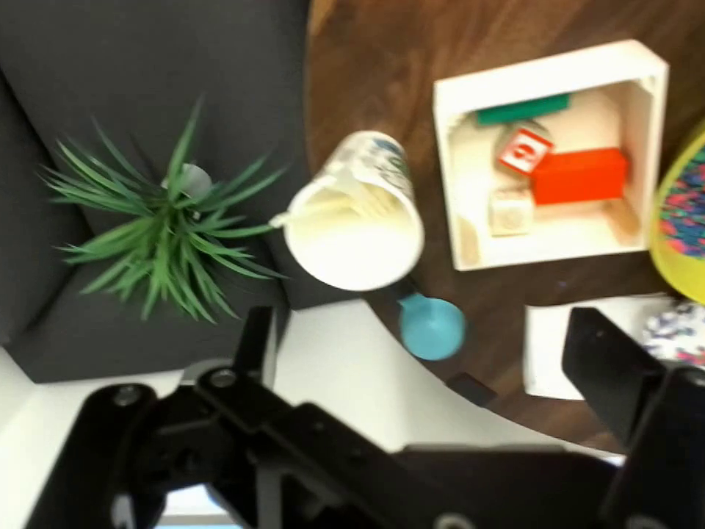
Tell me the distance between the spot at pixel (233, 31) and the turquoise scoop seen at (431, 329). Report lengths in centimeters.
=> Best guess: 75.7 cm.
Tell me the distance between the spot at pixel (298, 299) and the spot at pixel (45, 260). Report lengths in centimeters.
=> Best guess: 59.8 cm.
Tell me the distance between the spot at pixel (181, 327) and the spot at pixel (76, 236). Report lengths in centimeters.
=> Best guess: 33.8 cm.
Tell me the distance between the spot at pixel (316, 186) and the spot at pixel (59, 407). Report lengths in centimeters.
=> Best guess: 133.9 cm.
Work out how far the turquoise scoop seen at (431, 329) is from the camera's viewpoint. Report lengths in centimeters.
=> Depth: 50.5 cm.
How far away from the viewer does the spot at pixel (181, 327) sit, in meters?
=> Looks like 1.199 m.
